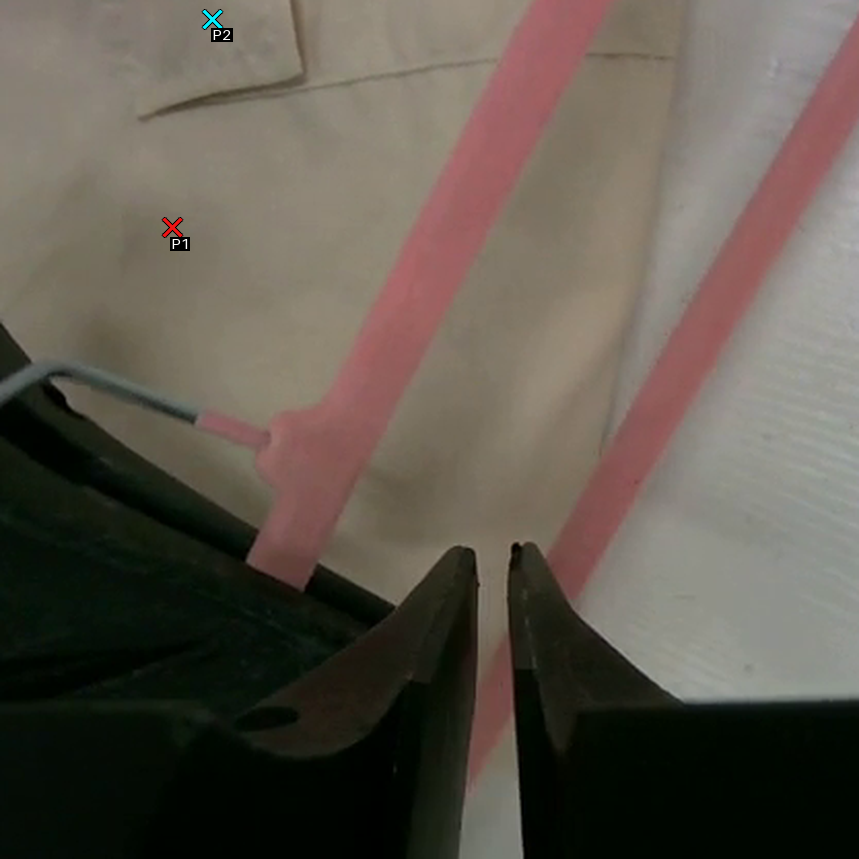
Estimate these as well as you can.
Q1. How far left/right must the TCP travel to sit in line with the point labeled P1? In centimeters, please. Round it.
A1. left: 10

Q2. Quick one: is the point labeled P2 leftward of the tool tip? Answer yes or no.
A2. yes

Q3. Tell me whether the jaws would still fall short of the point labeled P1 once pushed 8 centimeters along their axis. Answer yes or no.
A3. yes

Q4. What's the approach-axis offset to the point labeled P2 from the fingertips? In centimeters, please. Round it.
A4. 15

